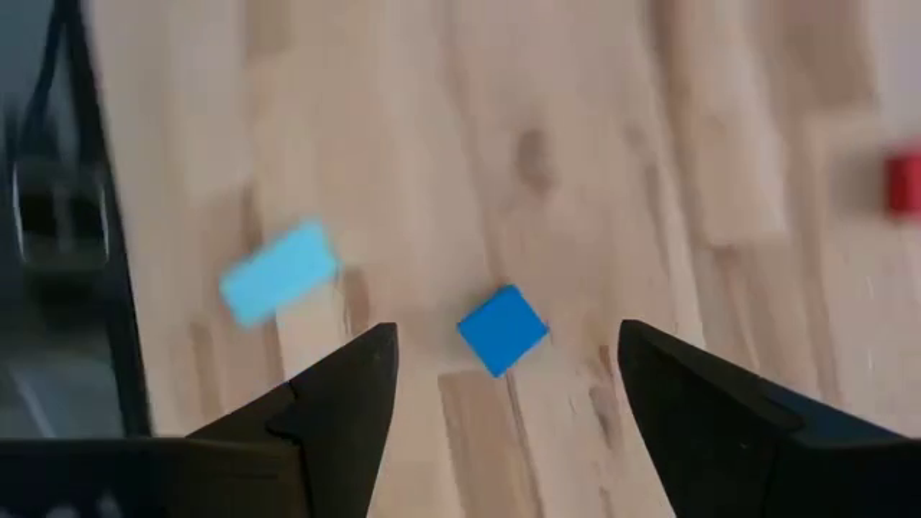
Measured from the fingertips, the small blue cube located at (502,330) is 0.120 m away.
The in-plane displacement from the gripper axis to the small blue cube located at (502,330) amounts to 0.006 m to the right and 0.057 m down.
